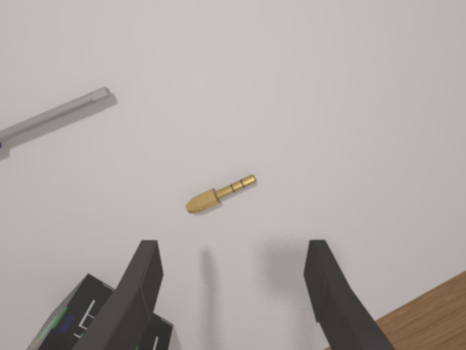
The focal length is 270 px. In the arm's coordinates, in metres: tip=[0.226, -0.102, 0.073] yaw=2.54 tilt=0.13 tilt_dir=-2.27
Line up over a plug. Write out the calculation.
Plug: pixel (215, 195)
Spot straight below the gripper: (232, 189)
Error right in the picture ≈ -0.011 m
Error up in the picture ≈ -0.005 m
Picture right, in the arm's axes = (cos(yaw), sin(yaw)) = (cos(2.54), sin(2.54)) = (-0.824, 0.566)
Picture up, in the arm's axes = (-sin(yaw), cos(yaw)) = (-0.566, -0.824)
Move = error right × picture right + error up × picture up = -0.011 × (-0.824, 0.566) + (-0.005) × (-0.566, -0.824) = (0.012, -0.002) m
New position = tip + move = (0.226, -0.102) + (0.012, -0.002) = (0.238, -0.104) m
Distance to move = √(0.012² + (-0.002)²) = 0.012 m
Already lined up (within 0.02 m)? 0.012 < 0.02, so yes
